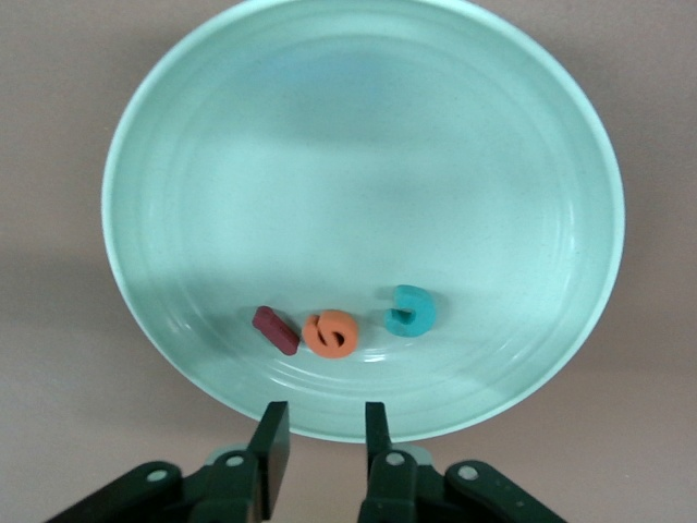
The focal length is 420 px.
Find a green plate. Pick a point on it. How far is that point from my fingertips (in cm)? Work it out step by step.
Where the fingertips would meet: at (325, 425), depth ≈ 16.4 cm
Green plate: at (545, 142), depth ≈ 14.8 cm
Ahead = object depth − fingertip depth = 14.8 − 16.4 = -1.6 cm
Right of the fingertips ≈ 7.9 cm
Down from the fingertips ≈ -10.6 cm
Total distance = √(ahead² + right² + down²) = √((-1.6)² + 7.9² + (-10.6)²) = 13.3 cm
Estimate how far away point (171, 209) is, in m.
0.172
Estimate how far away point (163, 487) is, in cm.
10.4
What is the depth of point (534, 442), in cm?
24.7
